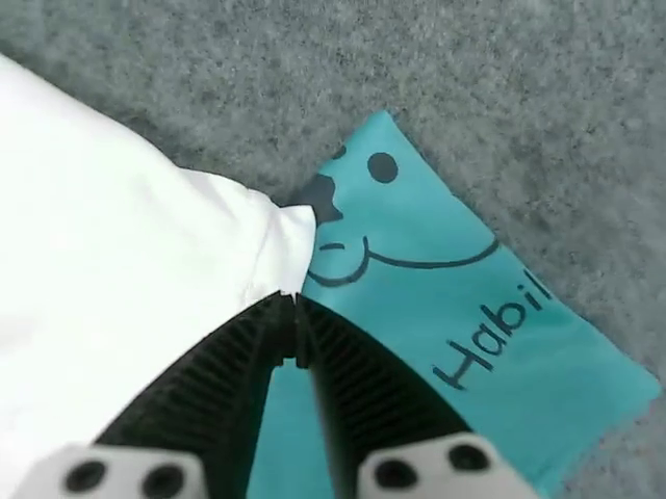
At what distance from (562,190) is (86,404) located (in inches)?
7.76

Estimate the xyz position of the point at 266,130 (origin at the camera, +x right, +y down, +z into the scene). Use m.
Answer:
(-0.022, -0.040, 0.169)

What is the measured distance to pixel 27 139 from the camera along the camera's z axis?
0.143 metres

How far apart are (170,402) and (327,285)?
0.085m

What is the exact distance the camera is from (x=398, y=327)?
173 millimetres

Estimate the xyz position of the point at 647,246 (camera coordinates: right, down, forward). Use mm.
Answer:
(147, 2, 217)

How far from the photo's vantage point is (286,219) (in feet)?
0.507

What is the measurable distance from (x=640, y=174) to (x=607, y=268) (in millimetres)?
44

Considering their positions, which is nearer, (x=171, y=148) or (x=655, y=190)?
(x=171, y=148)

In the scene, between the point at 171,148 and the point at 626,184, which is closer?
the point at 171,148

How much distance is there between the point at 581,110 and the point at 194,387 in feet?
0.607

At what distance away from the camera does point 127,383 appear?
15.0 cm

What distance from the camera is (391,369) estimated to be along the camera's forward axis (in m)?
0.102

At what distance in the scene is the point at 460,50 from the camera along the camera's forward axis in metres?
0.179

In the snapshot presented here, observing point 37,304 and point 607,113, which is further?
point 607,113

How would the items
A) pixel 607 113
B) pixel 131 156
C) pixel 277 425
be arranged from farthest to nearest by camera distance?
pixel 607 113
pixel 277 425
pixel 131 156

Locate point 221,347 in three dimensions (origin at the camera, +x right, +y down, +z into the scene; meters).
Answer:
(-0.024, 0.024, 0.107)

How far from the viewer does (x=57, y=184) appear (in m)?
0.143

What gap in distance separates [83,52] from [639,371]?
0.225 meters

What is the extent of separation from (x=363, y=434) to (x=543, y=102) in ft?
0.529

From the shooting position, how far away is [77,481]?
7.0 centimetres

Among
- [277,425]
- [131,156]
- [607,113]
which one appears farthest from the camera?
[607,113]

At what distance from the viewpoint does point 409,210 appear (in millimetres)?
165
